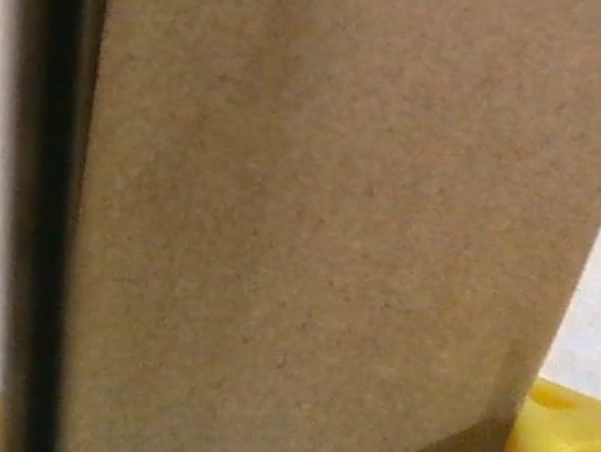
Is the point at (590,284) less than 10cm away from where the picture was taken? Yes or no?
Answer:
no
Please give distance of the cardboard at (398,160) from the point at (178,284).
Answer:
2.3cm
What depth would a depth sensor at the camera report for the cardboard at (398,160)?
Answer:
6.4cm
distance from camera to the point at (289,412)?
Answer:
7.4cm
